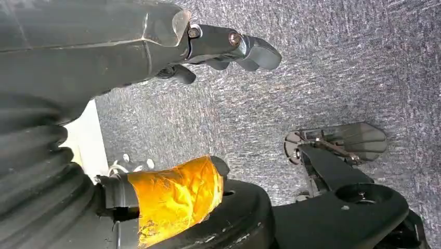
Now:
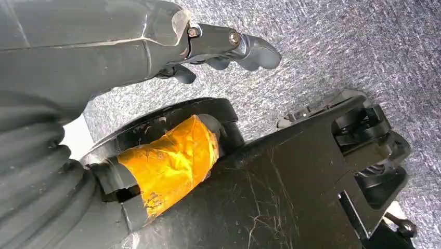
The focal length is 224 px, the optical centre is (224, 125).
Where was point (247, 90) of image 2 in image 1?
[264, 92]
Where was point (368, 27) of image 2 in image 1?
[412, 67]
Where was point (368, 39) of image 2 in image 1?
[407, 80]
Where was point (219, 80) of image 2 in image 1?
[237, 75]
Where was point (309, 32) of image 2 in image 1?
[347, 53]
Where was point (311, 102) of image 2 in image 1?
[326, 125]
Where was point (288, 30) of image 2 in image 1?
[325, 44]
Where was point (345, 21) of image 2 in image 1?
[390, 53]
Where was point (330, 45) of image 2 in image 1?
[365, 73]
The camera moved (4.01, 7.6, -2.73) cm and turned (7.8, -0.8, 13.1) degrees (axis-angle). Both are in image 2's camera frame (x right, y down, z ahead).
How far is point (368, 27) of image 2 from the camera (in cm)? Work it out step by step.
Same point in image 1: (412, 67)
Lens distortion: small
With the camera's turn undone = (412, 67) rotated by (-7.8, 0.8, -13.1) degrees = (396, 58)
Shift in y = 58 - 27 = 31 px
Pixels from centre = 58 - 125 = -67 px
Depth = (focal length * move down - pixels from centre * move ahead) / shift = (224 * 7.6 - (-67) * (-2.73)) / 31 = (1702.4 - 182.91) / 31 = 1519.49 / 31 = 49.0 cm
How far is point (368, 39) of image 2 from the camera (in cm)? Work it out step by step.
Same point in image 1: (407, 80)
Lens distortion: small
With the camera's turn undone = (407, 80) rotated by (-7.8, 0.8, -13.1) degrees = (395, 71)
Shift in y = 71 - 39 = 32 px
Pixels from centre = 71 - 125 = -54 px
Depth = (focal length * move down - pixels from centre * move ahead) / shift = (224 * 7.6 - (-54) * (-2.73)) / 32 = (1702.4 - 147.42) / 32 = 1554.98 / 32 = 48.6 cm
